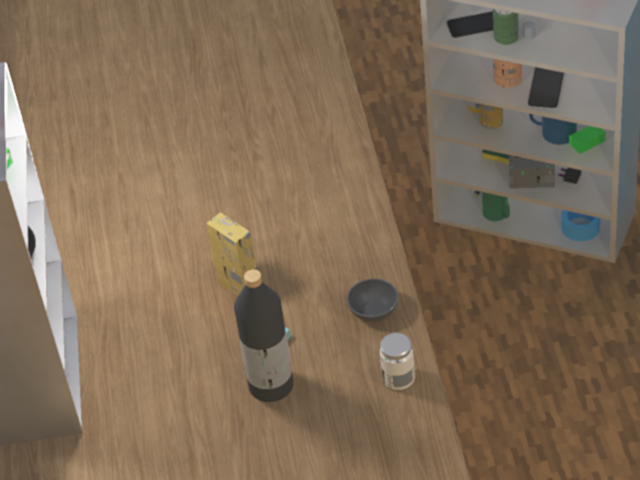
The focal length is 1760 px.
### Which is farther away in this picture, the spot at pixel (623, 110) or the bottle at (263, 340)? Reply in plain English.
Between the spot at pixel (623, 110) and the bottle at (263, 340), the more distant from the lens is the spot at pixel (623, 110).

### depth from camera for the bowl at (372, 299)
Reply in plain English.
The depth of the bowl at (372, 299) is 3.54 m.

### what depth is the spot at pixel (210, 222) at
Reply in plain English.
The spot at pixel (210, 222) sits 3.49 m from the camera.

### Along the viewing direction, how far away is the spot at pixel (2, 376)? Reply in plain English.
The distance from the camera to the spot at pixel (2, 376) is 3.23 m.

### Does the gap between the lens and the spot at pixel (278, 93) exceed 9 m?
nope

